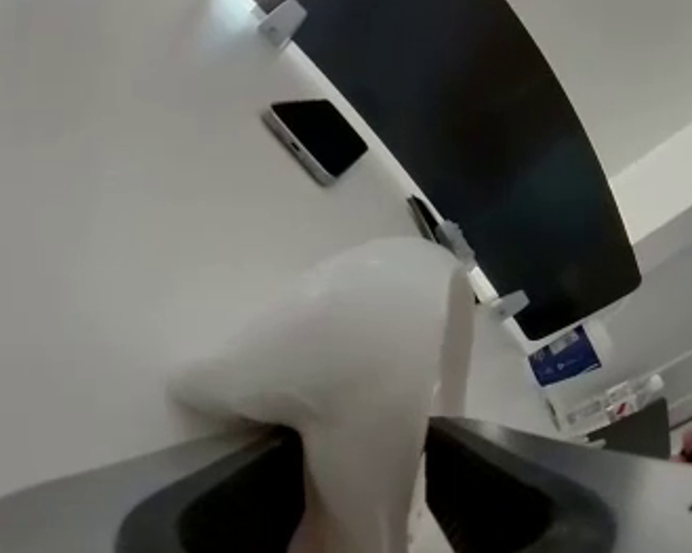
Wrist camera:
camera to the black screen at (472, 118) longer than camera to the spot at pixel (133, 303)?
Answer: Yes.
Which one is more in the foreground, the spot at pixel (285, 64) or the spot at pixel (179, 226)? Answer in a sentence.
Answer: That would be the spot at pixel (179, 226).
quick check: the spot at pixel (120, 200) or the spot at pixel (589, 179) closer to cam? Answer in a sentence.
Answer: The spot at pixel (120, 200) is nearer.
